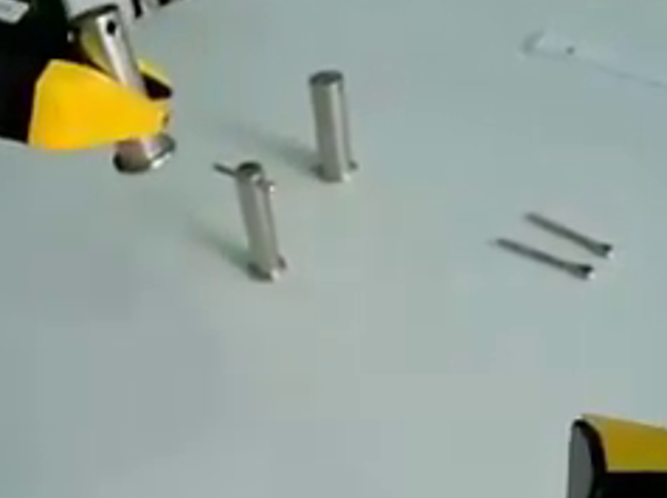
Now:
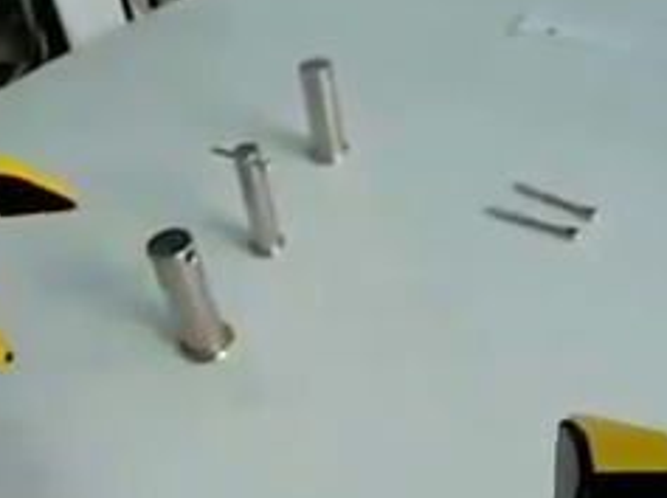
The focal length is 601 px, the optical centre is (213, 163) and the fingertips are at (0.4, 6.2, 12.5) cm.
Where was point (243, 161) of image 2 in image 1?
[245, 181]
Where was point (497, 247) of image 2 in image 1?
[508, 279]
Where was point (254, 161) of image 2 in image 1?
[257, 182]
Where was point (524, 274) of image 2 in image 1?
[536, 308]
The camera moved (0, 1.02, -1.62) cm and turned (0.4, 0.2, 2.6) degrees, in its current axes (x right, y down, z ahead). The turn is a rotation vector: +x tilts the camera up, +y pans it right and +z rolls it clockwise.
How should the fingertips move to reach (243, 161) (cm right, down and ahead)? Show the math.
Same point in image 1: (245, 181)
Lens distortion: small
Without the rotation = (245, 181) rotated by (-0.4, -0.2, -2.6) degrees = (244, 184)
Parallax in y = 184 − 161 = 23 px
Pixels from centre = 184 − 163 = 21 px
Depth = (focal length × move down − pixels from centre × move ahead) / parallax = (601 × 1.02 − 21 × (-1.62)) / 23 = (613.02 − (-34.02)) / 23 = 647.04 / 23 = 28.1 cm
Right of the camera = (x − centre x) × depth / focal length = (243 − 213) × 28.1 / 601 = 1.4 cm
Down from the camera = (y − centre y) × depth / focal length = (161 − 163) × 28.1 / 601 = -0.1 cm
From the fingertips = (right, down, depth) − fingertips = (1.4, -0.1, 28.1) − (0.4, 6.2, 12.5) = (1.0, -6.3, 15.6) cm
Between the fingers? no
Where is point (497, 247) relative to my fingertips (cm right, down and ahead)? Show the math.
Same point in image 1: (508, 279)
Lens distortion: too large to triangulate
Estimated depth ≈ 27.7 cm
Right of the camera ≈ 14.3 cm
Down from the camera ≈ 4.2 cm
From the fingertips = (right, down, depth) − fingertips = (14.3, 4.2, 27.7) − (0.4, 6.2, 12.5) = (13.9, -2.0, 15.2) cm
Between the fingers? no
